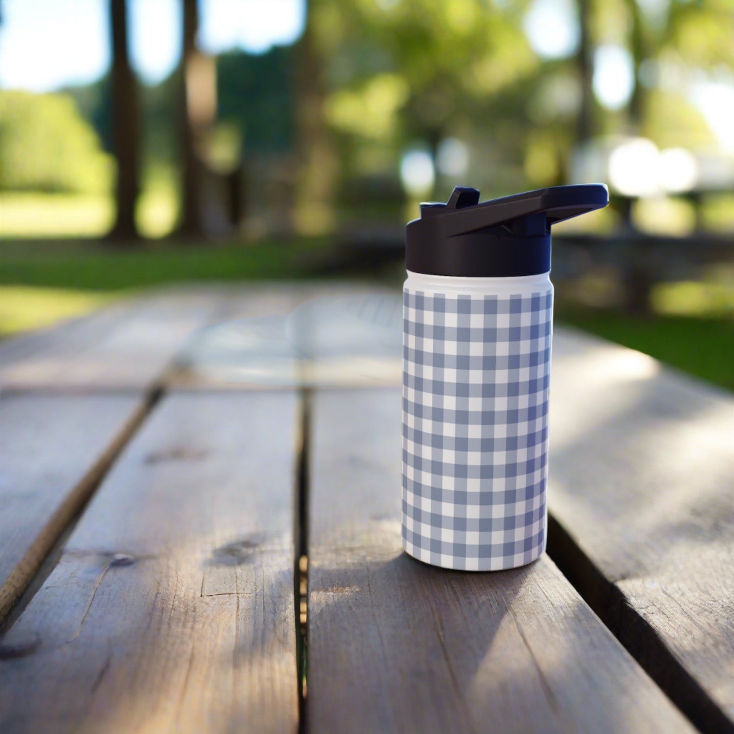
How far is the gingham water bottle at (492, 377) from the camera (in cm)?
67.7
